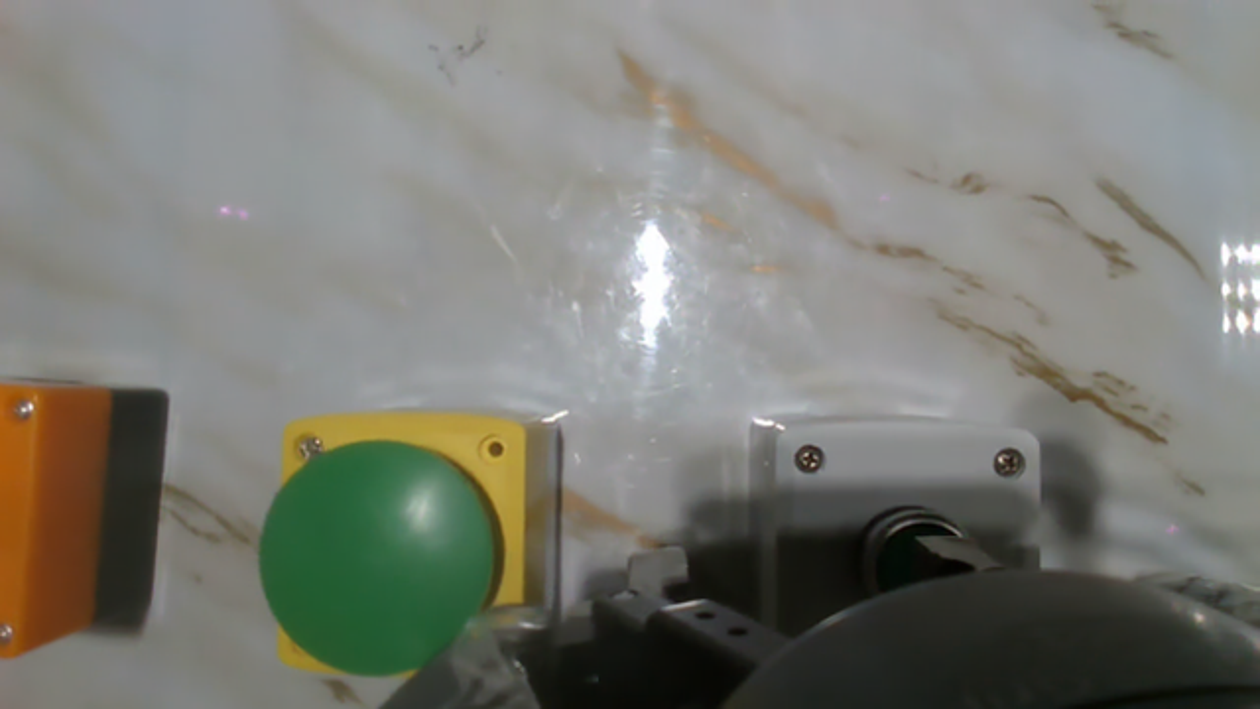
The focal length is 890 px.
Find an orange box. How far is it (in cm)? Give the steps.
Position in the image: (54, 414)
Endpoints: (56, 383), (56, 639)
Size in the image = 639 - 383 = 256 px
Actual size ≈ 7.7 cm
Distance = focal length * actual size / size in the image = 890 * 7.7 / 256 = 26.8 cm
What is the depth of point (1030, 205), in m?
0.313
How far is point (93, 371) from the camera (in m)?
0.321
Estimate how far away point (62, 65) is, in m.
0.325
